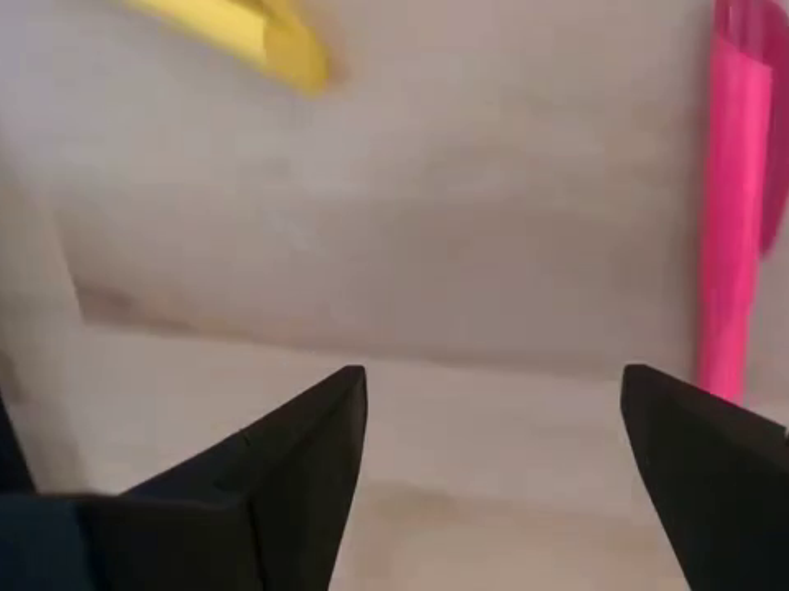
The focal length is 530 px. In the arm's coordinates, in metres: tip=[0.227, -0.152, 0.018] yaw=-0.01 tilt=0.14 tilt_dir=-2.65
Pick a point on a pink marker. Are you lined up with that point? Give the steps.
Pink marker: at (755, 58)
Spot straight below the gripper: (507, 307)
Offset right in the picture ≈ 0.048 m
Offset up in the picture ≈ 0.063 m
Picture right, in the arm's axes = (cos(yaw), sin(yaw)) = (cos(-0.01), sin(-0.01)) = (1.000, -0.010)
Picture up, in the arm's axes = (-sin(yaw), cos(yaw)) = (0.010, 1.000)
Move = offset right × picture right + offset up × picture up = 0.048 × (1.000, -0.010) + 0.063 × (0.010, 1.000) = (0.049, 0.063) m
Target = tip + move = (0.227, -0.152) + (0.049, 0.063) = (0.276, -0.089) m
Length of the move = √(0.049² + 0.063²) = 0.080 m
Lined up (within 0.02 m)? 0.080 ≥ 0.02, so no
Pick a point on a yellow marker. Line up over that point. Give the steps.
Yellow marker: at (262, 32)
Spot straight below the gripper: (507, 307)
Offset right in the picture ≈ -0.059 m
Offset up in the picture ≈ 0.069 m
Picture right, in the arm's axes = (cos(yaw), sin(yaw)) = (cos(-0.01), sin(-0.01)) = (1.000, -0.010)
Picture up, in the arm's axes = (-sin(yaw), cos(yaw)) = (0.010, 1.000)
Move = offset right × picture right + offset up × picture up = -0.059 × (1.000, -0.010) + 0.069 × (0.010, 1.000) = (-0.058, 0.070) m
Target = tip + move = (0.227, -0.152) + (-0.058, 0.070) = (0.169, -0.082) m
Length of the move = √((-0.058)² + 0.070²) = 0.091 m
Lined up already (within 0.02 m)? 0.091 ≥ 0.02, so no
